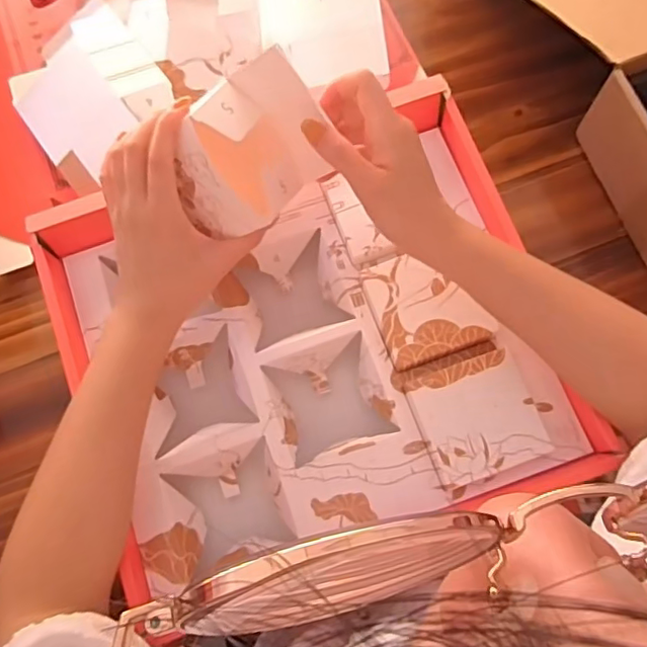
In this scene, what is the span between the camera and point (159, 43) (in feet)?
1.844

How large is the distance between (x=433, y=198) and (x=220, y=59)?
30.4 cm

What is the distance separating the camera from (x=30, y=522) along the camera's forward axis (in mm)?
363

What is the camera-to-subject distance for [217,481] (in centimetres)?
46.4

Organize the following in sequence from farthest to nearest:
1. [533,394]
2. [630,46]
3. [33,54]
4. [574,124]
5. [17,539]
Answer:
[33,54]
[574,124]
[630,46]
[533,394]
[17,539]

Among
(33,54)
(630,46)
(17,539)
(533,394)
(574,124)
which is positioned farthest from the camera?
(33,54)

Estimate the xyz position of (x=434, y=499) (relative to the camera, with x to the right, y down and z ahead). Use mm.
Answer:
(84, 133, 424)

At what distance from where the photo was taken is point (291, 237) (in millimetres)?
505

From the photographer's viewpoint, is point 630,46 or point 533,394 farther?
point 630,46

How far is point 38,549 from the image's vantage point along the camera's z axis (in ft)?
1.176

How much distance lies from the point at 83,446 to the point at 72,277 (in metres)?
0.176

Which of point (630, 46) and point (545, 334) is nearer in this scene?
point (545, 334)

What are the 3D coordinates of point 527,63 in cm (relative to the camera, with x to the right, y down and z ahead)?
(19.8, -25.2, 57.8)

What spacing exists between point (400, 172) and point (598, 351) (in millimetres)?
175

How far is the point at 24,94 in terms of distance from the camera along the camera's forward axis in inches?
22.29

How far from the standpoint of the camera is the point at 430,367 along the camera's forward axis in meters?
0.459

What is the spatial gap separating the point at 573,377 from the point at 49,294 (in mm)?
405

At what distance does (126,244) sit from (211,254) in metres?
0.058

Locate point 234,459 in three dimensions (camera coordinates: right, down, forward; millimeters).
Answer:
(-72, 109, 454)

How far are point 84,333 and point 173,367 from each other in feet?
0.257

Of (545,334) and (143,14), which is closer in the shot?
(545,334)

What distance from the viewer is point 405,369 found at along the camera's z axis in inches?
17.69

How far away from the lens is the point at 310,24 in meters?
0.552
